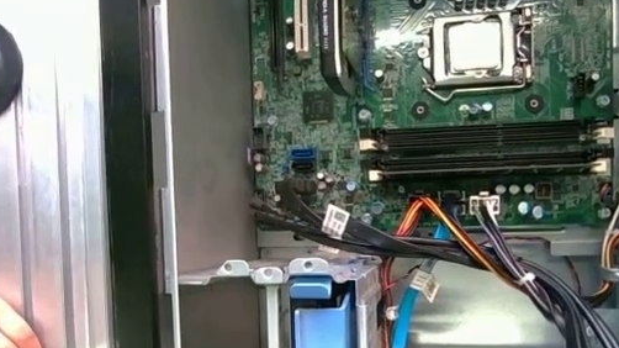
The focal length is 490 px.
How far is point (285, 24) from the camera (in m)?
0.34
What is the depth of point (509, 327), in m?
0.35
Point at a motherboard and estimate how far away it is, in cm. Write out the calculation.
Position in the image: (442, 73)
Edges: (253, 87), (613, 87)
Apparent size = 613 - 253 = 360 px
Actual size: about 24.3 cm
Depth = focal length * actual size / apparent size = 490 * 24.3 / 360 = 33.1 cm
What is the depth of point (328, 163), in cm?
34.5
